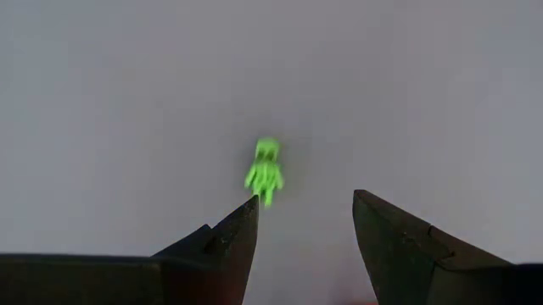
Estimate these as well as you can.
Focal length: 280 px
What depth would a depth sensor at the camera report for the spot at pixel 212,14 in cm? 13.3 centimetres
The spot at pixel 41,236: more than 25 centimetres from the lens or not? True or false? False
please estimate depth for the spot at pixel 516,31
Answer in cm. 14.6 centimetres
